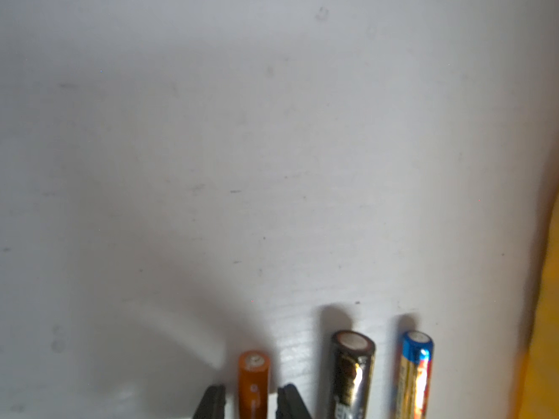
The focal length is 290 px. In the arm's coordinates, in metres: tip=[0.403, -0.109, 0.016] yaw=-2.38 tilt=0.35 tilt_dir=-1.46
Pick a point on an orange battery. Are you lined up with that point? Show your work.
Orange battery: pixel (253, 368)
Spot straight below the gripper: (253, 395)
Error right in the image ~ 0.000 m
Error up in the image ~ 0.013 m
Image right, in the arm's axes = (cos(yaw), sin(yaw)) = (cos(-2.38), sin(-2.38)) = (-0.724, -0.690)
Image up, in the arm's axes = (-sin(yaw), cos(yaw)) = (0.690, -0.724)
Move = error right * image right + error up * image up = 0.000 * (-0.724, -0.690) + 0.013 * (0.690, -0.724) = (0.009, -0.009) m
New position = tip + move = (0.403, -0.109) + (0.009, -0.009) = (0.412, -0.118) m
Distance to move = sqrt(0.009**2 + (-0.009)**2) = 0.013 m
Lined up (within 0.02 m)? 0.013 < 0.02, so yes
